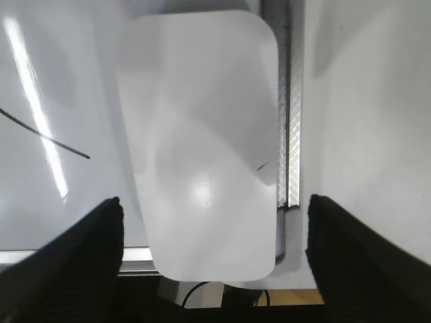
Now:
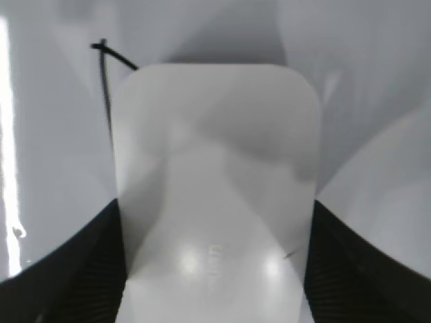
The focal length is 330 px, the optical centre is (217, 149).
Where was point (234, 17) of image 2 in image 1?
out of view
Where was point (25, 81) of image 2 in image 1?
out of view
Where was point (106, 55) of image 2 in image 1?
out of view
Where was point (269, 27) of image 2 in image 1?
out of view
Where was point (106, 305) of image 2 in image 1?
on the gripper
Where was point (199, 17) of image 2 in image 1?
out of view
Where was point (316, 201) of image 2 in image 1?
on the gripper
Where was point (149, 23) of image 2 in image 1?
out of view
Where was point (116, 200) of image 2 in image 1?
on the gripper
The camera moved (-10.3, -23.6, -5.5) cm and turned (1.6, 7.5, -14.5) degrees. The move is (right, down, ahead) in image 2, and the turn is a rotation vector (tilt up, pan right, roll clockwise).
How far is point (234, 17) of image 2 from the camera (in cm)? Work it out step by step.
In image 1: out of view, so can't triangulate
Estimated depth ≈ 10.0 cm
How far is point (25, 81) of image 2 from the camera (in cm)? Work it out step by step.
In image 1: out of view, so can't triangulate
Estimated depth ≈ 11.1 cm
